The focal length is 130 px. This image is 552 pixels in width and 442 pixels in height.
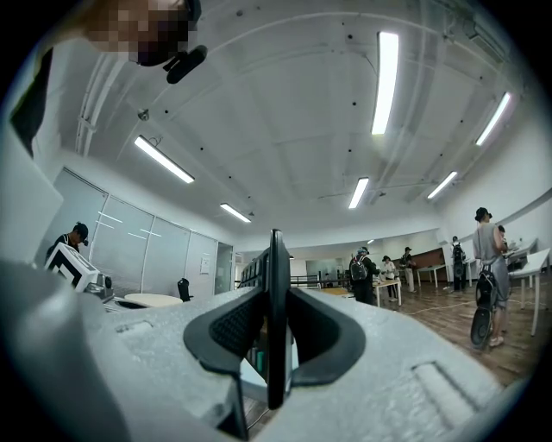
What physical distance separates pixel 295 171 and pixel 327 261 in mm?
5965

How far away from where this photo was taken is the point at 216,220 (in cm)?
433.0

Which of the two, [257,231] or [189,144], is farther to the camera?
[257,231]

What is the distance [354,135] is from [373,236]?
3217 millimetres

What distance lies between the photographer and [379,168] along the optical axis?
2.71 meters

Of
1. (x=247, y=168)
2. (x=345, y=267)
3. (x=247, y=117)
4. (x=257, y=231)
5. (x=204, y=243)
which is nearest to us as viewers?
(x=247, y=117)

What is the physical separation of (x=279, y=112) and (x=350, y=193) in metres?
2.86

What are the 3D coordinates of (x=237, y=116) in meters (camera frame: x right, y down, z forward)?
(-0.705, -1.842, 1.869)

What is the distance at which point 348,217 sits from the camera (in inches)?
167.44

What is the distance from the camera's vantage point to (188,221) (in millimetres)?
3217

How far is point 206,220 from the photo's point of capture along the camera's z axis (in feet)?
12.71

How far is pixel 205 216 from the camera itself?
385.7 centimetres

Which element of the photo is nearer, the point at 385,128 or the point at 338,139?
the point at 385,128

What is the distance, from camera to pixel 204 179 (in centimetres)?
319.3

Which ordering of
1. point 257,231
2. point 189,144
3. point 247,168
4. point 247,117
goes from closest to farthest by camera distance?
point 247,117 → point 189,144 → point 247,168 → point 257,231

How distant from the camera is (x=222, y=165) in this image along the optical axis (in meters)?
2.90

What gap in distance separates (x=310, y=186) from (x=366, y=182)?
1.77 metres

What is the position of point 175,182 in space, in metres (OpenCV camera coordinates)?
(-2.701, -1.045, 2.851)

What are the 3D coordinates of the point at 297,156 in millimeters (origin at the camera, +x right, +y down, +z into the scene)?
(452, -1474, 2738)

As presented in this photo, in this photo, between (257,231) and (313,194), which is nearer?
(313,194)

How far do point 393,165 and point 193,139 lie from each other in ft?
15.18

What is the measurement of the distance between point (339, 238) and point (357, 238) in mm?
612

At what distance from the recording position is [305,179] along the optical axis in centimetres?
346.8
